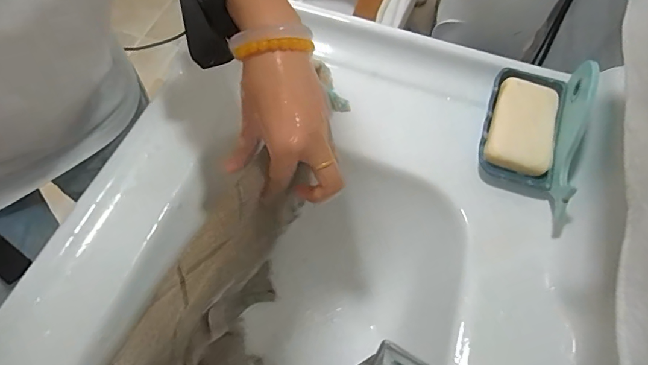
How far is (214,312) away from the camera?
0.42m

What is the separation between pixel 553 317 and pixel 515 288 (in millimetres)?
37

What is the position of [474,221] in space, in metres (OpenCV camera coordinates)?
(0.149, 0.038, 0.408)

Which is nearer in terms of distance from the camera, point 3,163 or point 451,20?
point 3,163

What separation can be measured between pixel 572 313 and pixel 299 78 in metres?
0.30

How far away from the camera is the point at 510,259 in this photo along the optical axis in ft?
1.27

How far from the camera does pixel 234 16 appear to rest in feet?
1.07

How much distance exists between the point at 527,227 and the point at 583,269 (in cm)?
5.8

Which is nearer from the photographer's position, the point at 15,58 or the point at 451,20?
the point at 15,58

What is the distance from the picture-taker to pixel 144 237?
39.7cm

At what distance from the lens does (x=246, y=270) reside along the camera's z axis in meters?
0.41

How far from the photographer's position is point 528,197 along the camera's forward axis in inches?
16.02

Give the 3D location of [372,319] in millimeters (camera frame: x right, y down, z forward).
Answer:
(53, 148, 459)

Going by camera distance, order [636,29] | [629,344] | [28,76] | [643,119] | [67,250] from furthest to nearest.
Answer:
[67,250] > [28,76] > [636,29] > [643,119] > [629,344]

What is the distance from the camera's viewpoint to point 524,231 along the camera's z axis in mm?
396

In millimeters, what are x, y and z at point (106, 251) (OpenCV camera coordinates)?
(-192, 61, 381)

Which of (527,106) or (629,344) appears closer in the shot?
(629,344)

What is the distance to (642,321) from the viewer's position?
19.0 centimetres

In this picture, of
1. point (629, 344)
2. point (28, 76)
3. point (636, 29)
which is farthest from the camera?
point (28, 76)

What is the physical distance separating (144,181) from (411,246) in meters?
0.28

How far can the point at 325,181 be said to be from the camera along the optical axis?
342 millimetres

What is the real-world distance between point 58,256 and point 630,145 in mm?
435

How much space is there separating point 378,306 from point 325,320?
6.2 cm
